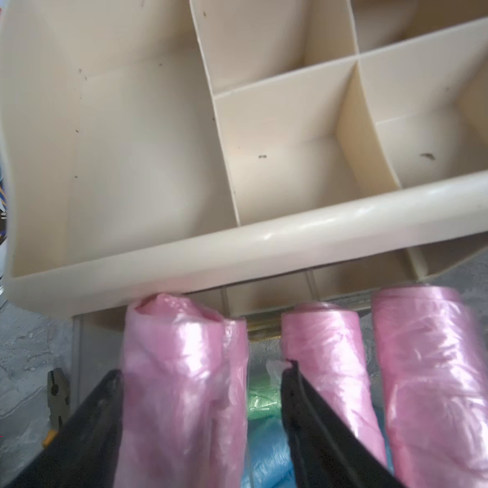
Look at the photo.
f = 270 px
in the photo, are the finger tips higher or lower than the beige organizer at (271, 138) lower
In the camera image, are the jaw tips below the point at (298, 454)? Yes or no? no
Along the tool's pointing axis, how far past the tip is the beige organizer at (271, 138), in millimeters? 64 mm
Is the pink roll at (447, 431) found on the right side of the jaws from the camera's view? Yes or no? yes
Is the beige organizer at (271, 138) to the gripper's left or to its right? right
